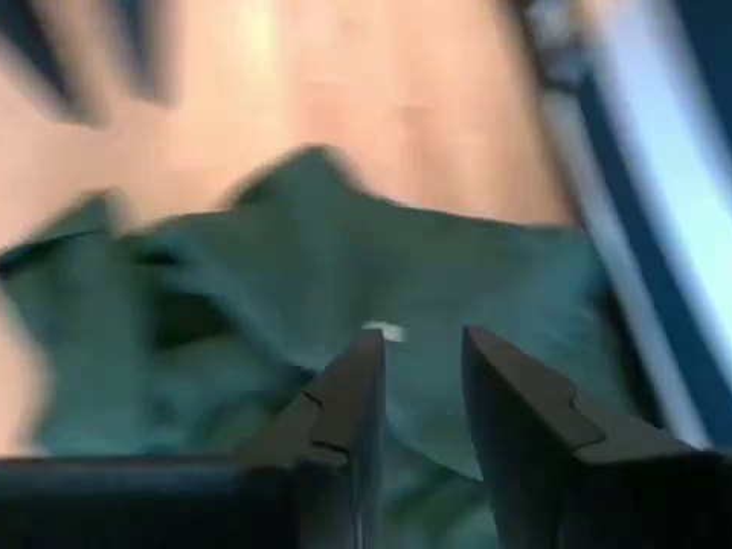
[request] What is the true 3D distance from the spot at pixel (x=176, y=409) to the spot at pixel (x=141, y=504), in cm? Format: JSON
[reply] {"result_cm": 28.0}
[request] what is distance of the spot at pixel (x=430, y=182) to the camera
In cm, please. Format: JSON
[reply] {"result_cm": 42.9}
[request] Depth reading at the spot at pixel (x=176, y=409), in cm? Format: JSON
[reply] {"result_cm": 29.0}
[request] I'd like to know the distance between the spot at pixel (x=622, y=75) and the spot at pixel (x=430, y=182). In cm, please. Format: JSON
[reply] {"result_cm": 16.8}
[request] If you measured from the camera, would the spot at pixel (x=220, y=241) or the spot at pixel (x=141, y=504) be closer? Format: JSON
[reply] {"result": "spot at pixel (x=141, y=504)"}
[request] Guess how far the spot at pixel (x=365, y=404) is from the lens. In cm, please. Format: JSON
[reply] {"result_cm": 7.0}
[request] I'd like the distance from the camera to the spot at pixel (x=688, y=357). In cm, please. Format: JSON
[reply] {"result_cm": 35.0}
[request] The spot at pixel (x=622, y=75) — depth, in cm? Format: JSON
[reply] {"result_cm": 37.1}
